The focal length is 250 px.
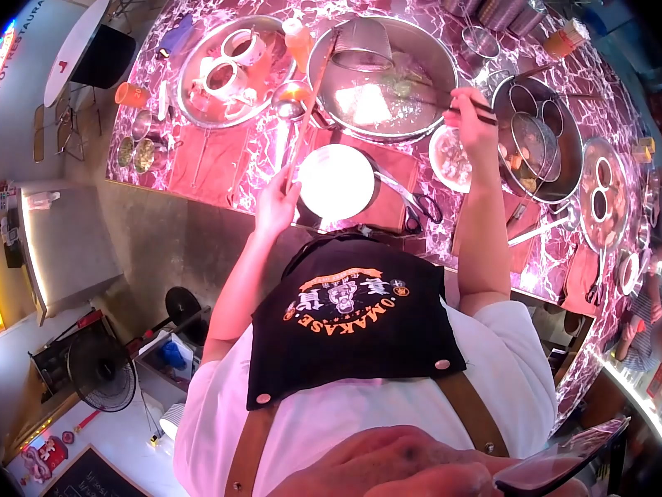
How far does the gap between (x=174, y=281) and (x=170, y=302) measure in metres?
0.20

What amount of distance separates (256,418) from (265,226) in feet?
1.05

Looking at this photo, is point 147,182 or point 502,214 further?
point 147,182

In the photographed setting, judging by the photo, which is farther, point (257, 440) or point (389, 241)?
point (389, 241)

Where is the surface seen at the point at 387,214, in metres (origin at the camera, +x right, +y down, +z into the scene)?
(0.143, -0.086, 0.630)

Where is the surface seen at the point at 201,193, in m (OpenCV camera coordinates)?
(-0.390, -0.167, 0.686)

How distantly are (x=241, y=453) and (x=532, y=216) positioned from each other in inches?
32.76

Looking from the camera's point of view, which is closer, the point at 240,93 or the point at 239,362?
the point at 239,362

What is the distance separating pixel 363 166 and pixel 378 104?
239 mm

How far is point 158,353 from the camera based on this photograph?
1187mm

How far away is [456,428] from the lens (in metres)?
0.15

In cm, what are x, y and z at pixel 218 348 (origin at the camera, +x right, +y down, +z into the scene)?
(-19.9, 17.6, 39.2)

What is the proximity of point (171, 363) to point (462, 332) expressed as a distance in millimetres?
1582

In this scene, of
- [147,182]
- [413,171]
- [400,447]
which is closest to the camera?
[400,447]

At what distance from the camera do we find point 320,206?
0.64 metres

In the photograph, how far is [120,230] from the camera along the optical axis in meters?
1.72

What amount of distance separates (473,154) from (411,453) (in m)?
0.37

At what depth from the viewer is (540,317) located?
134.6 cm

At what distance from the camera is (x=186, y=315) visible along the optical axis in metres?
1.74

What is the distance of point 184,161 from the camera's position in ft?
2.21

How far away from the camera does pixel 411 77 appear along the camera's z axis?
0.60m

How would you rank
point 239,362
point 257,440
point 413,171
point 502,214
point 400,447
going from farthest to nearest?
point 413,171, point 502,214, point 239,362, point 257,440, point 400,447

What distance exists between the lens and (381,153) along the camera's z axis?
60.2 centimetres
